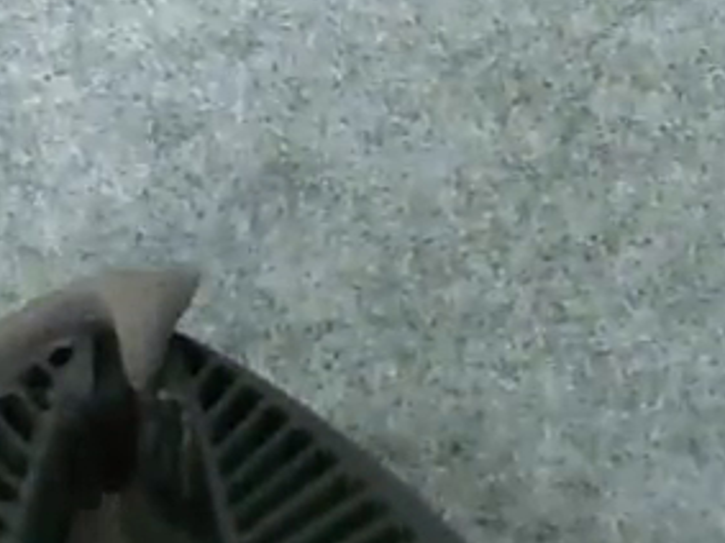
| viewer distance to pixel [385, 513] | 0.105 meters. |
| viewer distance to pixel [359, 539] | 0.101 meters. |
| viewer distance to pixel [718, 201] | 0.193 meters. |
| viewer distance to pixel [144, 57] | 0.186 meters. |
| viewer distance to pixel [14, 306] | 0.173 meters. |
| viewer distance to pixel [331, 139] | 0.187 meters. |
